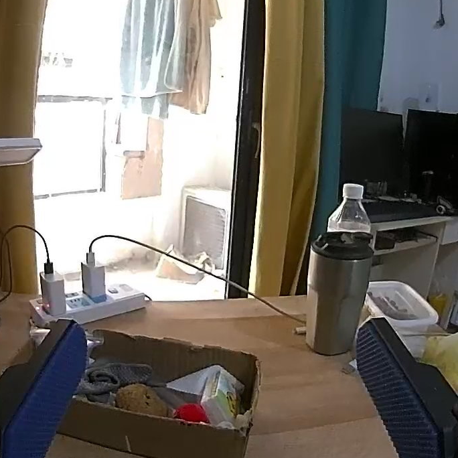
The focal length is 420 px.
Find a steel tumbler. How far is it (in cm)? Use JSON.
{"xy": [339, 296], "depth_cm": 52.9}
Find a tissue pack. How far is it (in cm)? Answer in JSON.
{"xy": [224, 399], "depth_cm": 38.0}
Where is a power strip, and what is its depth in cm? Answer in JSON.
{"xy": [92, 304], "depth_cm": 62.4}
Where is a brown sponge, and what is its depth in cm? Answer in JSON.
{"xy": [144, 399], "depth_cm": 37.9}
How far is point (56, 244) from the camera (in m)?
2.229
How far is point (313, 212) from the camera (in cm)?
129.6
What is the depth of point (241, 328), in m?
0.633
